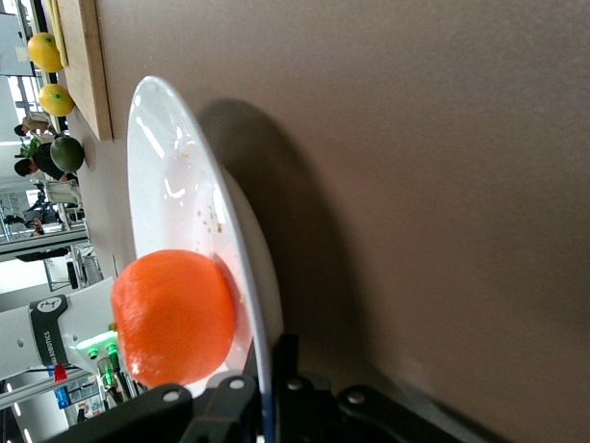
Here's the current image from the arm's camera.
Q1. Tell me if point (61, 154) is nearer to the camera than 2000 millimeters. Answer yes or no.
A1. Yes.

Q2. For this image, determine the depth of point (220, 326). (Unit: millimeters)
A2. Approximately 187 millimeters.

Q3. From where this photo was taken, how far away is point (239, 350), in millimeters?
A3. Close to 198 millimeters.

Q4. How far back from the lens is point (399, 296), in millimeters?
A4. 109 millimeters.

Q5. In this photo, does point (347, 86) lie less than 200 millimeters from the point the shot was taken from? Answer yes or no.
A5. Yes.

